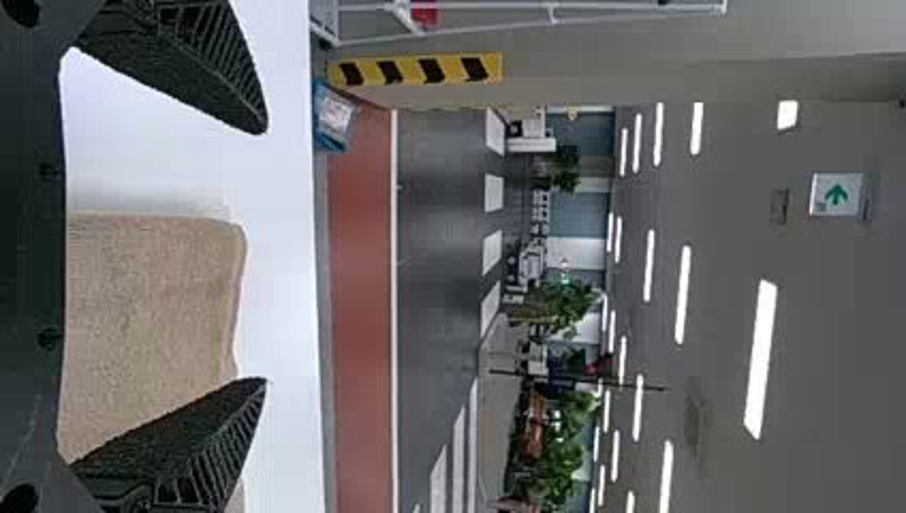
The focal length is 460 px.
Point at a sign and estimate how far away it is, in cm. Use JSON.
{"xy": [838, 187], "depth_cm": 246.6}
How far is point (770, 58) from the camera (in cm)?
168.3
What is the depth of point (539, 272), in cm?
966.2
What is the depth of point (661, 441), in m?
6.731
